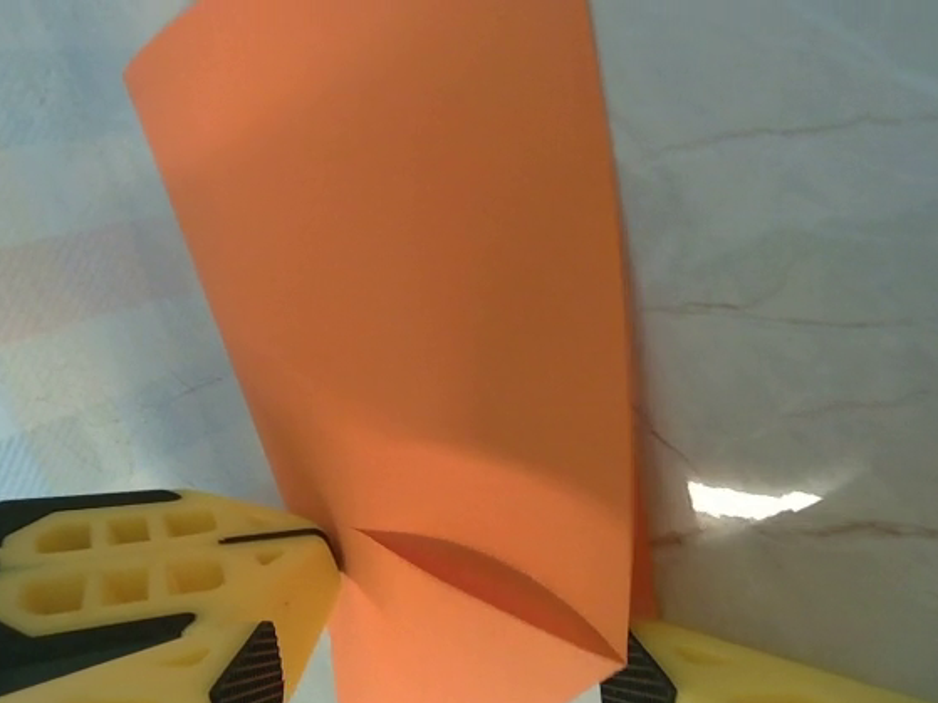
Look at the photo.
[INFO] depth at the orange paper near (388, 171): 94 millimeters.
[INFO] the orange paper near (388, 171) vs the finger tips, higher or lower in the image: Higher.
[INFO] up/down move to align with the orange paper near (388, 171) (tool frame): Up by 61 millimeters.
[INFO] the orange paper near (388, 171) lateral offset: Left by 8 millimeters.
